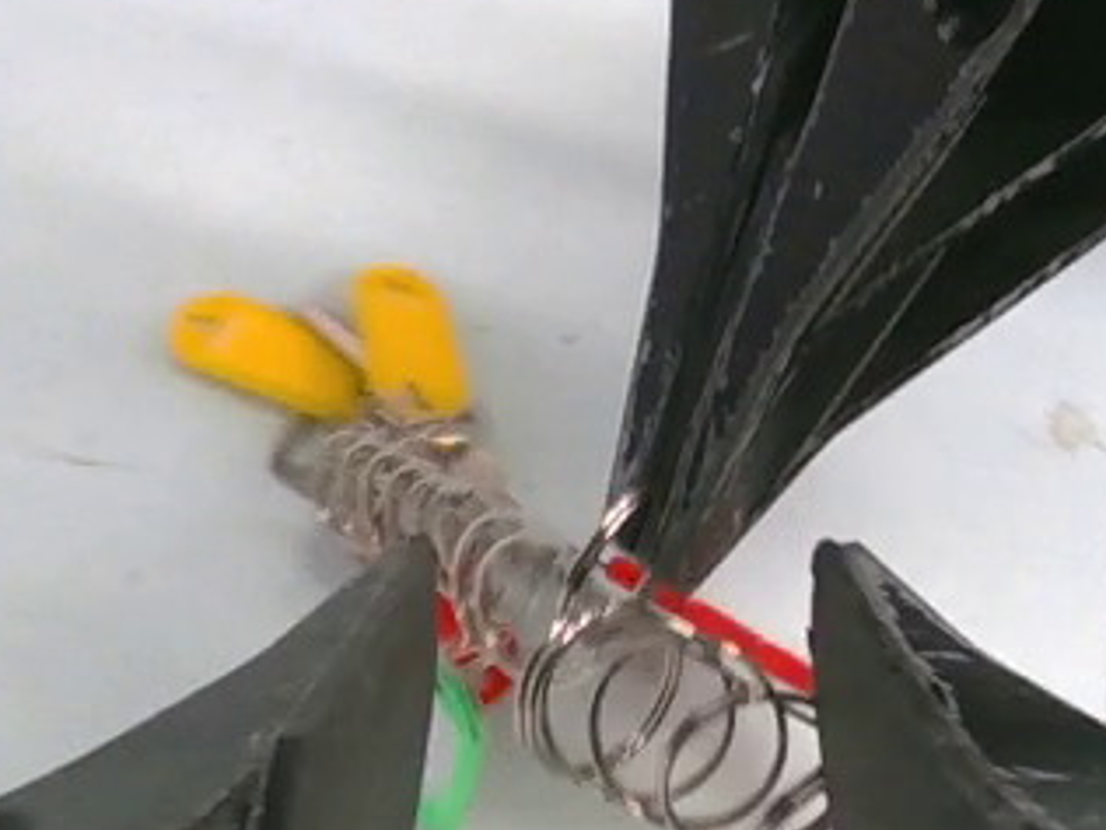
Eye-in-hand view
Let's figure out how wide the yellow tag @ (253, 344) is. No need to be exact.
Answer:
2 centimetres.
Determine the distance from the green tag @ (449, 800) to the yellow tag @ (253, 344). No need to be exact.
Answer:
11 centimetres.
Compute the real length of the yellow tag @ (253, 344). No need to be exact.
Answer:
5 centimetres.
